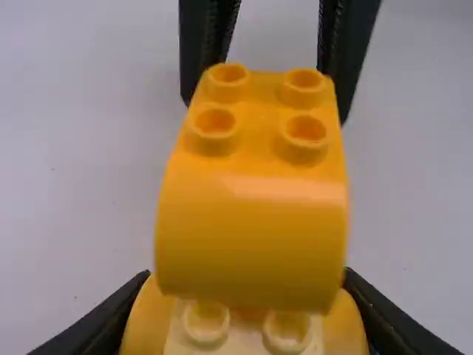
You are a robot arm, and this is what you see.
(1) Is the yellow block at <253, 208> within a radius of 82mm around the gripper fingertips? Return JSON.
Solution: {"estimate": true}
